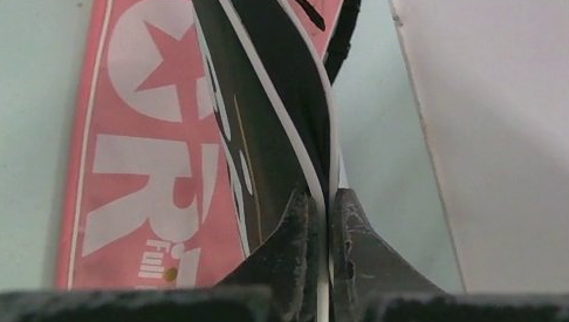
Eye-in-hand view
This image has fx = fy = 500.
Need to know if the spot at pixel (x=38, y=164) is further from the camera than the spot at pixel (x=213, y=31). yes
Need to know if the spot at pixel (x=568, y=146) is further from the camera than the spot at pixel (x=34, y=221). yes
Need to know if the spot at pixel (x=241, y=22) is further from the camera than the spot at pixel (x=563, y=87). no
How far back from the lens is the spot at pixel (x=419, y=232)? 755mm
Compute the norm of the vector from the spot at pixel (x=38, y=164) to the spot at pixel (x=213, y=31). 226mm
